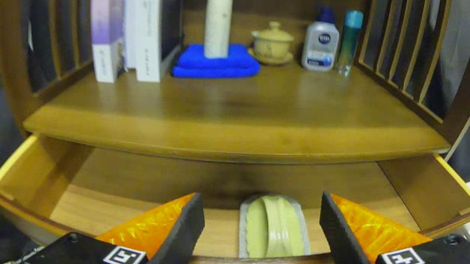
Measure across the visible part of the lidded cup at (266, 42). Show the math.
True span ≈ 7.6 cm
Edge pixels: (252, 41), (293, 45)
Apparent span = √((293 - 252)² + (45 - 41)²) = 41 px
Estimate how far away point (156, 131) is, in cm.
22.2
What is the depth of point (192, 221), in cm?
11.6
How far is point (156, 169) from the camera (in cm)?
31.5
